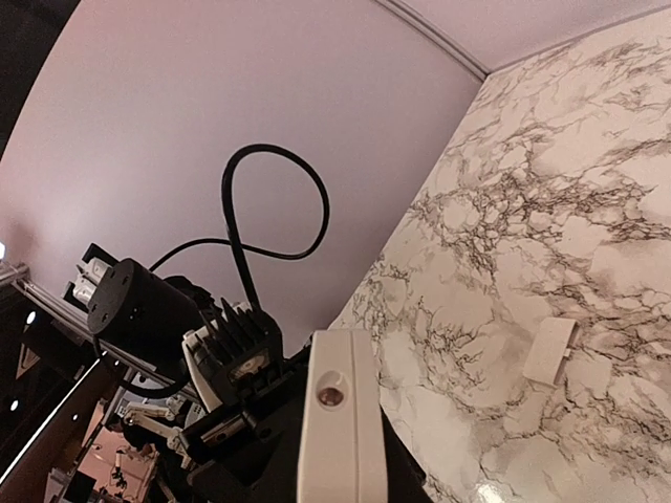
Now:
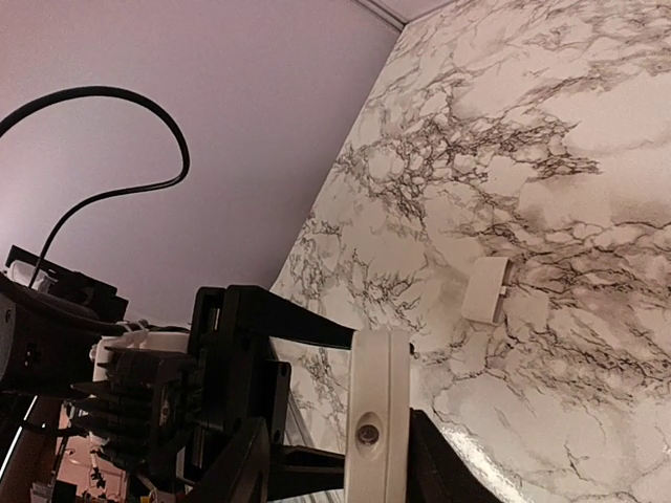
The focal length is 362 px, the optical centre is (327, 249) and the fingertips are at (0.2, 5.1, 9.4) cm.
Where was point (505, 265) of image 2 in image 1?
[572, 327]
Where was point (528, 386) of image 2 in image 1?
[580, 451]
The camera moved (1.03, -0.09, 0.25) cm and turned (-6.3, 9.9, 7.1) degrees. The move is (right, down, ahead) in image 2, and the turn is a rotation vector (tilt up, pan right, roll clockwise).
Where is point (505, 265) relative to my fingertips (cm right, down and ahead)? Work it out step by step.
Match in image 1: (572, 327)
Lens distortion: too large to triangulate
Estimated depth ≈ 26.0 cm
Right of the camera ≈ 14.0 cm
Down from the camera ≈ 1.3 cm
Offset = (right, down, depth) − fingertips = (14.0, 1.3, 26.0) − (0.2, 5.1, 9.4) = (13.8, -3.8, 16.6) cm
Between the fingers? no
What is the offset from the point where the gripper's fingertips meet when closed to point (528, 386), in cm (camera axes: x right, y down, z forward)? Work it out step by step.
Match in image 1: (580, 451)
Lens distortion: too large to triangulate
Estimated depth ≈ 21.0 cm
Right of the camera ≈ 13.9 cm
Down from the camera ≈ 9.4 cm
Offset = (right, down, depth) − fingertips = (13.9, 9.4, 21.0) − (0.2, 5.1, 9.4) = (13.7, 4.3, 11.6) cm
Between the fingers? no
